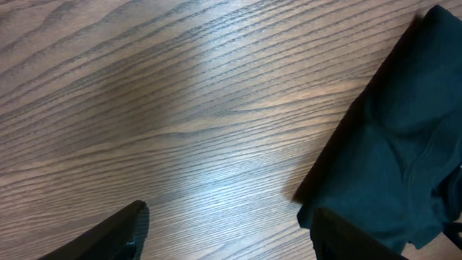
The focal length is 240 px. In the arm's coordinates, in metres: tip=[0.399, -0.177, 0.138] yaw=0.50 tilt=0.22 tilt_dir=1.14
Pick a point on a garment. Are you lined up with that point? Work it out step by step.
Garment: at (392, 187)
Spot straight below the gripper: (204, 118)
Error right in the picture ≈ 0.219 m
Error up in the picture ≈ -0.088 m
Picture right, in the arm's axes = (cos(yaw), sin(yaw)) = (cos(0.50), sin(0.50)) = (0.878, 0.479)
Picture up, in the arm's axes = (-sin(yaw), cos(yaw)) = (-0.479, 0.878)
Move = error right × picture right + error up × picture up = 0.219 × (0.878, 0.479) + (-0.088) × (-0.479, 0.878) = (0.234, 0.028) m
New position = tip + move = (0.399, -0.177) + (0.234, 0.028) = (0.633, -0.149) m
Distance to move = √(0.234² + 0.028²) = 0.236 m
Lined up (within 0.02 m)? 0.236 ≥ 0.02, so no
